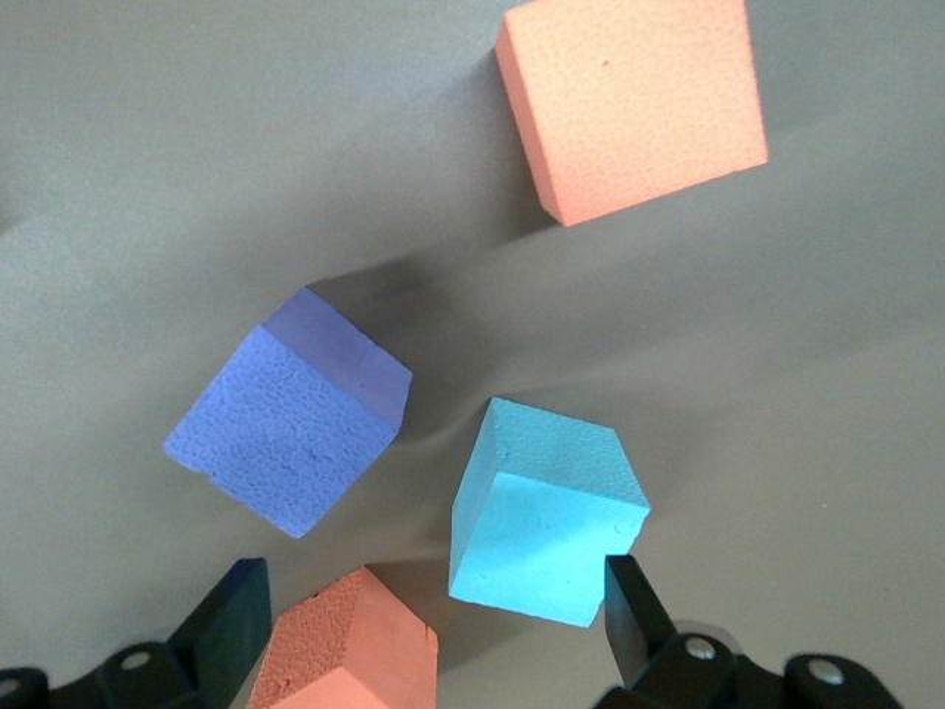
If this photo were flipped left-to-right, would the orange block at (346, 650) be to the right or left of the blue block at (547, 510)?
right
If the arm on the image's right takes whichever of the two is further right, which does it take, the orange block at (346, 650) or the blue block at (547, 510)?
the blue block
